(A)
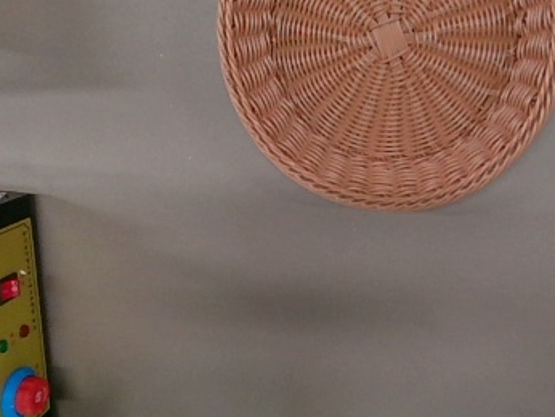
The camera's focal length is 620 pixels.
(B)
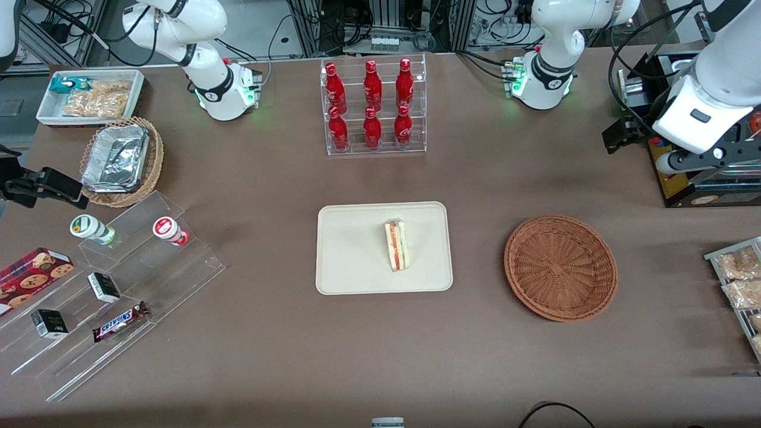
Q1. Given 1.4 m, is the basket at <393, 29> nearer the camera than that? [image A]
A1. yes

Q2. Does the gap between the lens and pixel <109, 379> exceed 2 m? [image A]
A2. no

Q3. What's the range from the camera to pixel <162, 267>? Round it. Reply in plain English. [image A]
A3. The distance from the camera to pixel <162, 267> is 0.68 m.

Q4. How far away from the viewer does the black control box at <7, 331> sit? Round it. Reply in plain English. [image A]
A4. The depth of the black control box at <7, 331> is 0.66 m.

